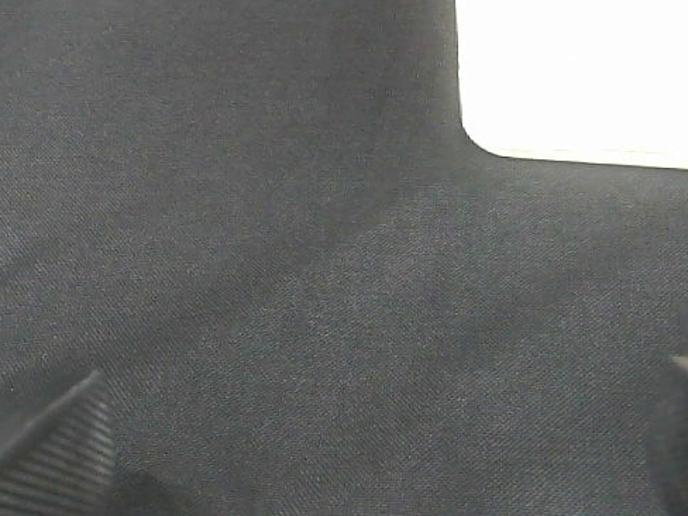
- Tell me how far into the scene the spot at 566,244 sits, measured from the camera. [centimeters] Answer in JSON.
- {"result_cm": 35.2}
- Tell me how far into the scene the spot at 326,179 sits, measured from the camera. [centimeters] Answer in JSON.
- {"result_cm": 38.5}
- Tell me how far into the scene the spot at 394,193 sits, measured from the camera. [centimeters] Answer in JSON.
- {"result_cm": 37.7}
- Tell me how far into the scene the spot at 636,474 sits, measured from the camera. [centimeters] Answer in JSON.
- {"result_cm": 29.2}
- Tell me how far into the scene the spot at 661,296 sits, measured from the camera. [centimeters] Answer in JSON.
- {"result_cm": 33.2}
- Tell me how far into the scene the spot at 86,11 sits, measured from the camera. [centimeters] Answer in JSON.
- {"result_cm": 47.3}
